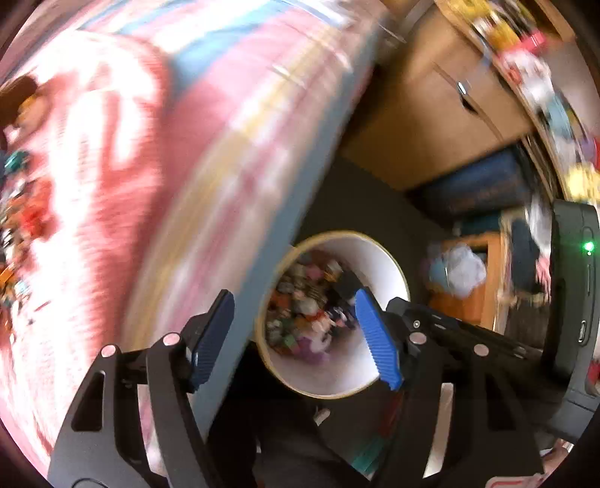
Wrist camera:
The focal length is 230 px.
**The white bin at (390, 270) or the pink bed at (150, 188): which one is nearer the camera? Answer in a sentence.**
The pink bed is closest.

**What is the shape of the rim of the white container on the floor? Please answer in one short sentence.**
The rim of the container is round.

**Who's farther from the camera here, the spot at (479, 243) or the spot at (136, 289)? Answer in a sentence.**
The spot at (479, 243), it's more distant.

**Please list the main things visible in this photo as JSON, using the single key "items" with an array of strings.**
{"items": ["striped bedding", "pink textured cloth", "pile of small assorted objects on the cloth", "white container holding small assorted objects", "wooden furniture", "black gripper with ridged finger pads"]}

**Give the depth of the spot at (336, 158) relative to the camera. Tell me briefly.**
About 0.915 m from the camera.

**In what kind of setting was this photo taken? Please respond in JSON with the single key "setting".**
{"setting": "a cluttered indoor room, apparently a bedroom"}

